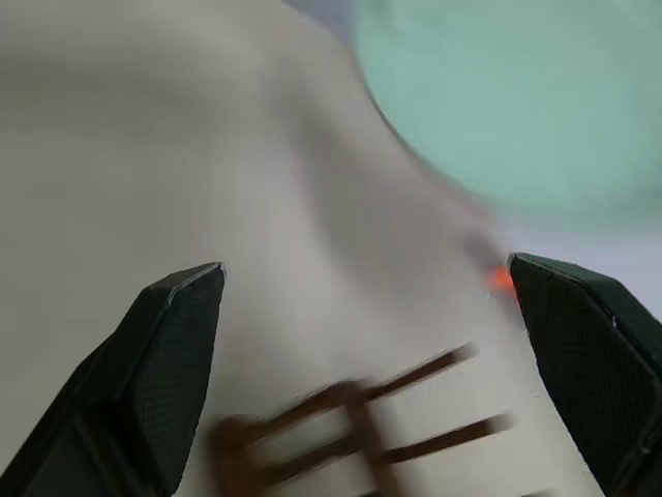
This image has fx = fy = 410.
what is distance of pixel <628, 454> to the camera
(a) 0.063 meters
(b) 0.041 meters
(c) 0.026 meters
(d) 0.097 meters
(a)
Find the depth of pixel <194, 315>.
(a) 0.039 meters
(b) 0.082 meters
(b)
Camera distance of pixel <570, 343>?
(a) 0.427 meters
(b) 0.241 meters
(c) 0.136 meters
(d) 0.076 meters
(d)
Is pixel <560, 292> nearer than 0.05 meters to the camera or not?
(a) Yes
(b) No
(b)
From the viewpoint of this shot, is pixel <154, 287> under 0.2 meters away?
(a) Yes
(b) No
(a)
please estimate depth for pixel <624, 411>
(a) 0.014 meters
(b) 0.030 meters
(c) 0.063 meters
(c)
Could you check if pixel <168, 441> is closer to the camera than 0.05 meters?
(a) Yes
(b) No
(b)
